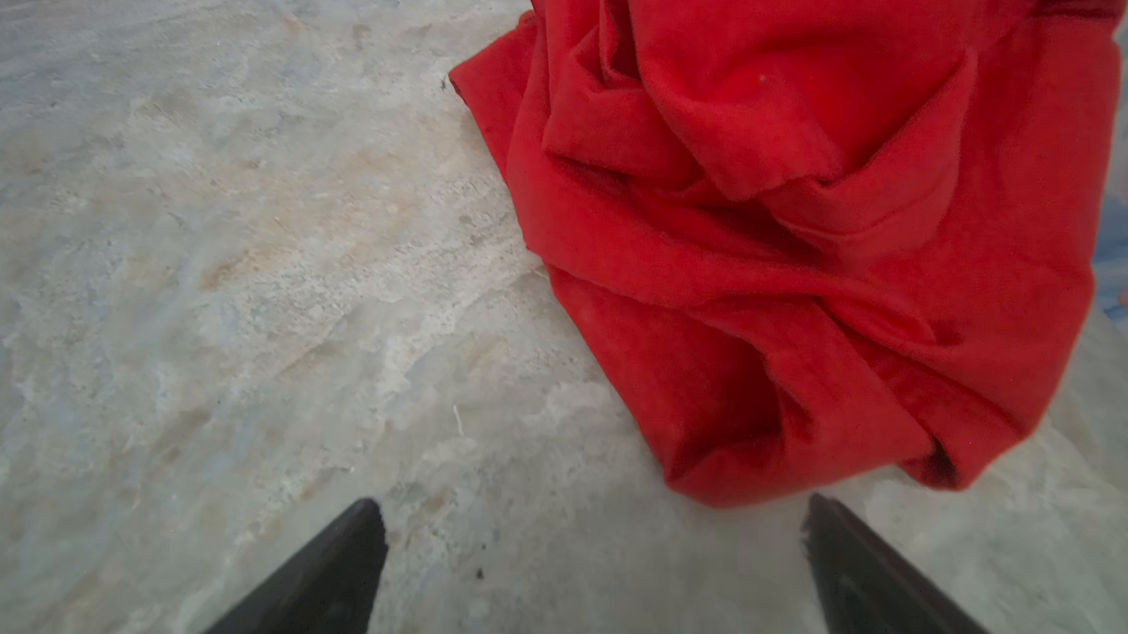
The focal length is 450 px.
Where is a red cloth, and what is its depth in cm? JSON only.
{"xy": [793, 108], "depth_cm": 10.3}
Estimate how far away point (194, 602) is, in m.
0.125
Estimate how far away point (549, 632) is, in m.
0.127
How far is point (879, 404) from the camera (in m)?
0.130
